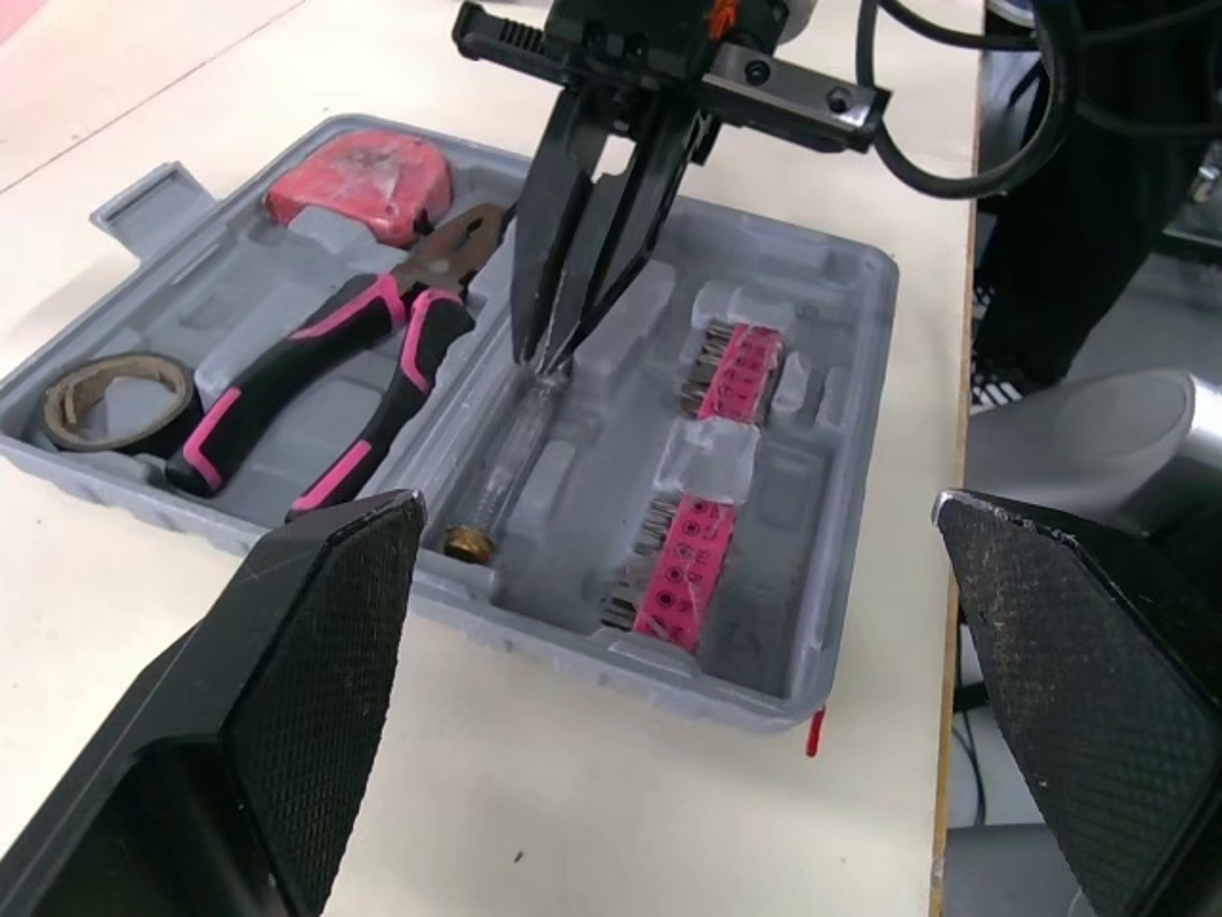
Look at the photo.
- how far the pliers at pixel (417, 297) from the pink bit strip at pixel (694, 553)
A) 0.134 metres
B) 0.227 metres
C) 0.079 metres
- A
- I need the width of the pink bit strip at pixel (694, 553).
- 0.017 metres
